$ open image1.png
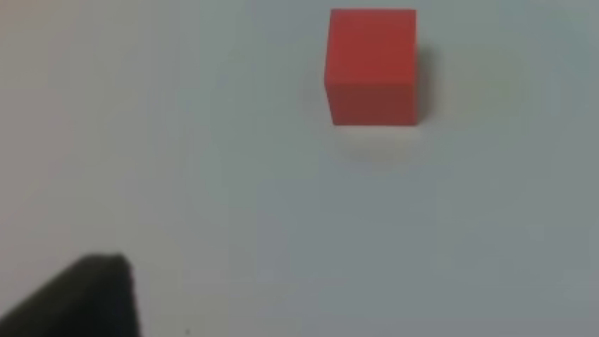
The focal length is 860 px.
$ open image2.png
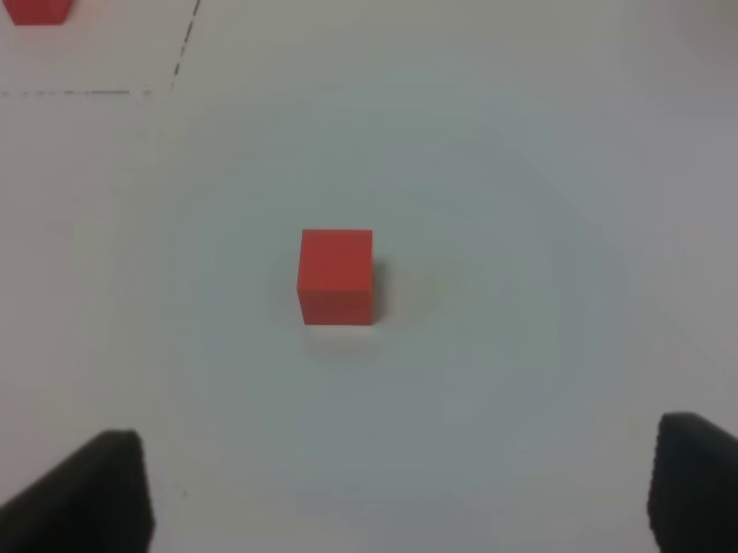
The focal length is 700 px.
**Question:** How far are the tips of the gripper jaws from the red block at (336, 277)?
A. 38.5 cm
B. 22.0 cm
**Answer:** B.

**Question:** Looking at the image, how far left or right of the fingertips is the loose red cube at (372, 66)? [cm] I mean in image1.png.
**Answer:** 1.1 cm left

